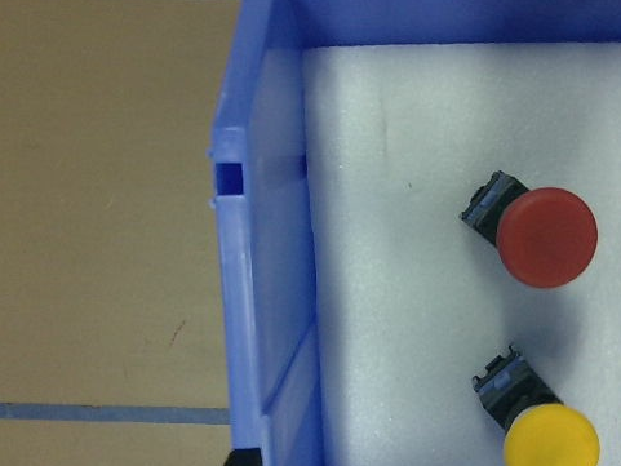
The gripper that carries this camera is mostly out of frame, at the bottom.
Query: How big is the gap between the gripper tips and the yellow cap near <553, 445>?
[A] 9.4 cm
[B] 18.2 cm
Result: A
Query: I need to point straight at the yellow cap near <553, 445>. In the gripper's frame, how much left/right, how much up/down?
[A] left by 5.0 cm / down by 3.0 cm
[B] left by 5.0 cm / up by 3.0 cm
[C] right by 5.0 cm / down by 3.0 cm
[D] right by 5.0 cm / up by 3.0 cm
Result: C
